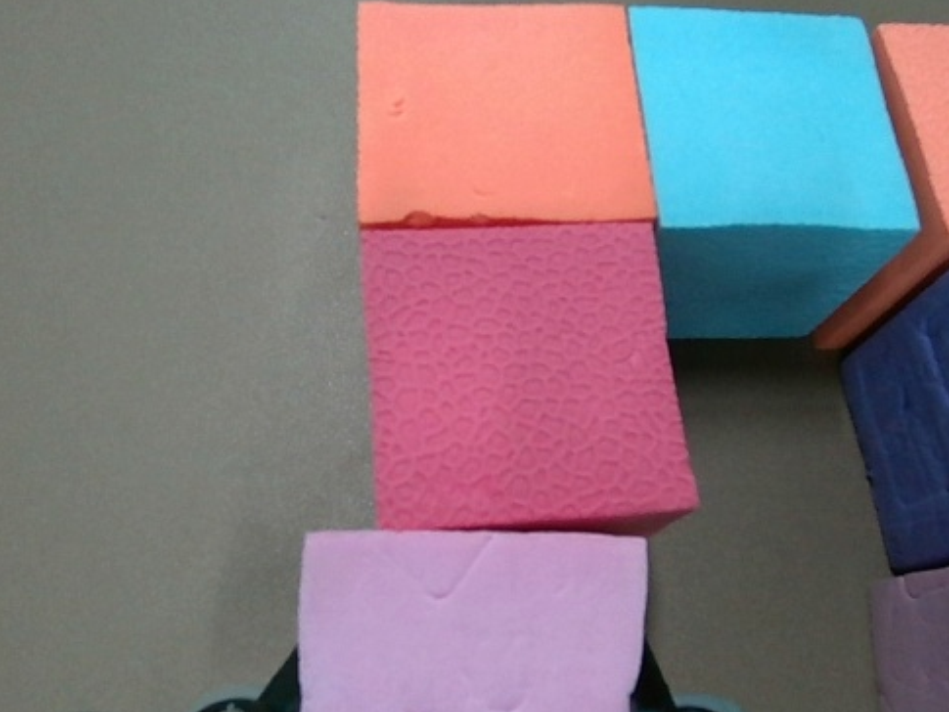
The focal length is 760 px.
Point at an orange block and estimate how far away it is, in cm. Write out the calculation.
Position in the image: (501, 114)
Endpoints: (359, 114), (640, 114)
Span in pixels = 640 − 359 = 281 px
True span ≈ 6.1 cm
Depth = focal length × true span / span in pixels = 760 × 6.1 / 281 = 16.5 cm
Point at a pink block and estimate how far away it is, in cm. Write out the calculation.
Position in the image: (470, 662)
Endpoints: (302, 690), (631, 690)
Span in pixels = 631 − 302 = 329 px
True span ≈ 5.3 cm
Depth = focal length × true span / span in pixels = 760 × 5.3 / 329 = 12.2 cm
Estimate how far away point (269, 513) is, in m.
0.19
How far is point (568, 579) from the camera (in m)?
0.13
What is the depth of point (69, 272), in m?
0.20
